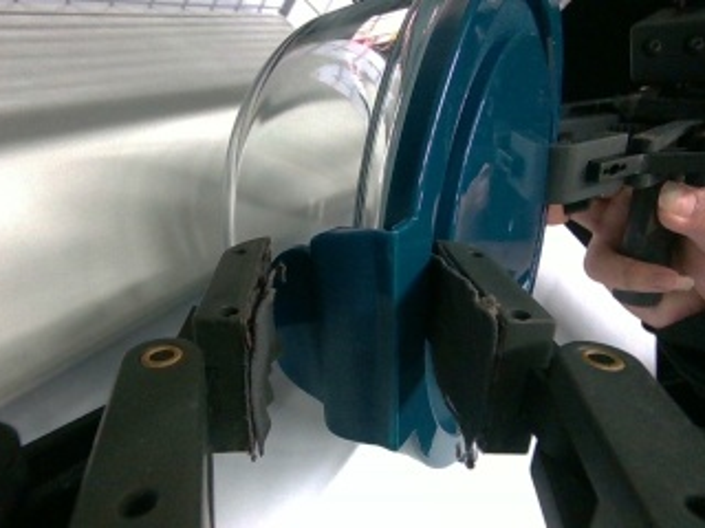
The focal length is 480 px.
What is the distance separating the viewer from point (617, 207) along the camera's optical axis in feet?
0.905

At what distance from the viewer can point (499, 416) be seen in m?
0.080

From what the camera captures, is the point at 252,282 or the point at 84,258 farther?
the point at 84,258

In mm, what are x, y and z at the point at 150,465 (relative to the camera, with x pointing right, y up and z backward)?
(-22, -22, -49)

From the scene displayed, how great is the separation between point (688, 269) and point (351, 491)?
214 millimetres

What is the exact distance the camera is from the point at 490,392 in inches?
3.07

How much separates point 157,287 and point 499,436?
0.131 metres

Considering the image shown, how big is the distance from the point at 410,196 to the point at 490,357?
0.114 ft

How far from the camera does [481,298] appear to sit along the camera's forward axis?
0.274 ft

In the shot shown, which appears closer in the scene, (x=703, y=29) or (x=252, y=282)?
(x=252, y=282)

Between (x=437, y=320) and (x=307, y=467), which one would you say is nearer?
(x=437, y=320)

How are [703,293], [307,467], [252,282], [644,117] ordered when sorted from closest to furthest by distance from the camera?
1. [252,282]
2. [307,467]
3. [644,117]
4. [703,293]

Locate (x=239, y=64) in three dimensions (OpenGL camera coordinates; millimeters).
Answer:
(-70, 123, -290)

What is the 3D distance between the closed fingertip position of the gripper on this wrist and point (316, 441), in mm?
99

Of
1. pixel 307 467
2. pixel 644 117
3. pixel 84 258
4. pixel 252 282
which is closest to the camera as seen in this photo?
pixel 252 282

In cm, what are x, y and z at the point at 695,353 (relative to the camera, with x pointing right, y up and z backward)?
(20.3, -5.3, -30.3)

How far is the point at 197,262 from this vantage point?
18.6 centimetres

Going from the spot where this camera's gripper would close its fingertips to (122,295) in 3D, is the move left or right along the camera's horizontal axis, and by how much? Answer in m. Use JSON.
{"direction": "left", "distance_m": 0.079}

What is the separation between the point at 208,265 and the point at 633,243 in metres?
0.221

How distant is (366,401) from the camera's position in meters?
0.105

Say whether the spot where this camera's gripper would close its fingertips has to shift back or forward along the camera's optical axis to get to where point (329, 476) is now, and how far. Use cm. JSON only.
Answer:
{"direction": "forward", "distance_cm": 7.0}

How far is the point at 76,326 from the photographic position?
143 millimetres

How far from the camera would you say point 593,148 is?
0.647 feet

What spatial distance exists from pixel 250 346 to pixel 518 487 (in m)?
0.221

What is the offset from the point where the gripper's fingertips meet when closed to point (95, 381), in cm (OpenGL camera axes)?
(-8.0, -3.0, -3.0)

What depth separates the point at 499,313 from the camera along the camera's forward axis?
0.078 m
